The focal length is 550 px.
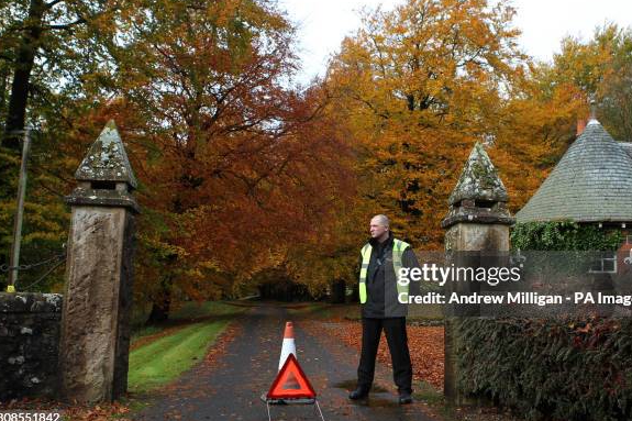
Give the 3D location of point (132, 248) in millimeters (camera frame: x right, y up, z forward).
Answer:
(-2310, -484, 6998)

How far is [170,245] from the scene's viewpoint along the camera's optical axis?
52.6 ft

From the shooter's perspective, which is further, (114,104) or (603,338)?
(114,104)

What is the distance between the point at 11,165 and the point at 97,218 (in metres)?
6.31

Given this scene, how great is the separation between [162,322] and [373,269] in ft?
55.6

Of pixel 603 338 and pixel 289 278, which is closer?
pixel 603 338

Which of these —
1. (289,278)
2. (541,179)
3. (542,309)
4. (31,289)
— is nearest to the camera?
(542,309)

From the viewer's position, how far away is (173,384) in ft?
26.2

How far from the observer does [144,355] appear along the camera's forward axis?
12287mm

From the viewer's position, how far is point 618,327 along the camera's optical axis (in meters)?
4.34

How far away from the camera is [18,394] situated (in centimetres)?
637

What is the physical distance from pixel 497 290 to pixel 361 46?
18.8m

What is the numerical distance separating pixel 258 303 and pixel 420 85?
29505 millimetres

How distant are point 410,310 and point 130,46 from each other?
877cm

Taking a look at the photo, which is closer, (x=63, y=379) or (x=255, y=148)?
(x=63, y=379)

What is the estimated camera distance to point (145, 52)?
1229 cm

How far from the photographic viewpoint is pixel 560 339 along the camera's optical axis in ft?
16.0

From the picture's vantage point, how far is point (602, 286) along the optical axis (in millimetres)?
5417

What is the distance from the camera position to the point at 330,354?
12139 mm

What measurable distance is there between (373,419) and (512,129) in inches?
738

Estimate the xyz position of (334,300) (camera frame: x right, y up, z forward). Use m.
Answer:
(1.12, -5.40, 33.16)

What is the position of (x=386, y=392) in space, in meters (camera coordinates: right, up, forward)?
(0.92, -2.38, 7.22)

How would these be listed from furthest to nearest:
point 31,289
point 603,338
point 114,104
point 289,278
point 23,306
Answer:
point 289,278 > point 114,104 > point 31,289 > point 23,306 > point 603,338
